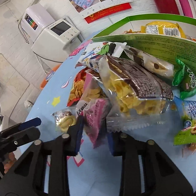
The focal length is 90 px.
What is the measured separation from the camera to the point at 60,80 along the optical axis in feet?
1.090

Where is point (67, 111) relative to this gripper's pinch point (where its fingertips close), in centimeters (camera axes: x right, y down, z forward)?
(-4.6, -0.9, 2.0)

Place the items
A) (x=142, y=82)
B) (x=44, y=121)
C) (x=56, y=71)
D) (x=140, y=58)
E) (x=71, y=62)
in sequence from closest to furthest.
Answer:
(x=142, y=82) → (x=140, y=58) → (x=44, y=121) → (x=71, y=62) → (x=56, y=71)

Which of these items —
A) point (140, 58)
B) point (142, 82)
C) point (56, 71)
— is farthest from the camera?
point (56, 71)

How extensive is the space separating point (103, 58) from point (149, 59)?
0.053 metres

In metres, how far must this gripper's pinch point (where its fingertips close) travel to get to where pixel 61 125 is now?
0.059

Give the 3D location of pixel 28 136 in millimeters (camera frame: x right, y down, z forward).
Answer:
(-93, 53, 90)

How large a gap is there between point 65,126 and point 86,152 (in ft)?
0.178

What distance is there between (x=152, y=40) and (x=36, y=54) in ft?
3.349

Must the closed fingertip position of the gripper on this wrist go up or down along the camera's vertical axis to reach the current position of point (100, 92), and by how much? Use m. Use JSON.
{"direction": "up", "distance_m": 0.039}

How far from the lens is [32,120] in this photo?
16.1 centimetres

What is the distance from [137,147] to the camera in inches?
2.62

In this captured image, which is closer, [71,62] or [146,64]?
[146,64]

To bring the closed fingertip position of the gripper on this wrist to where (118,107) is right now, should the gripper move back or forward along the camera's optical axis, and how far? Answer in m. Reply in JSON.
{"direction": "back", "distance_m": 0.047}

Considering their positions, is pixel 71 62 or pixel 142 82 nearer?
pixel 142 82

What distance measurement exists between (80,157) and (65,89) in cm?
20.2

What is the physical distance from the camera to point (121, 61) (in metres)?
0.099

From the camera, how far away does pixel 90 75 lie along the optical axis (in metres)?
0.124

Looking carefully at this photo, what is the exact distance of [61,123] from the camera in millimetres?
141

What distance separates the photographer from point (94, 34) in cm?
56.7

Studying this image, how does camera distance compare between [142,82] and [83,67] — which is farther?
[83,67]

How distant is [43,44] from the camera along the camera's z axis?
1.900 feet

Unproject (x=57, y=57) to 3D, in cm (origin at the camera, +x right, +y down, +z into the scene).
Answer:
(-35.0, -35.1, 68.2)

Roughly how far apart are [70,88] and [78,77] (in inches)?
3.23

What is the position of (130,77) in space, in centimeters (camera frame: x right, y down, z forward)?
(2.7, -1.7, 7.2)

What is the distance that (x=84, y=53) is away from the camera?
17.0 centimetres

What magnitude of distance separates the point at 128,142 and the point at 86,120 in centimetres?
5.7
